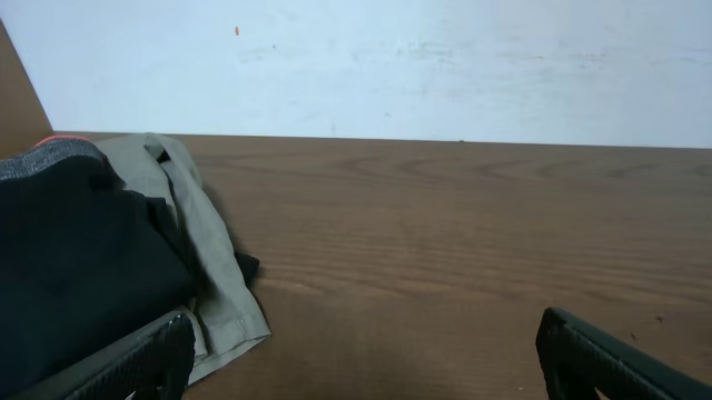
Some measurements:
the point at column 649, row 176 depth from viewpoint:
52 centimetres
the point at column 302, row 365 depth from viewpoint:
26 centimetres
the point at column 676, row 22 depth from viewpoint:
51 centimetres
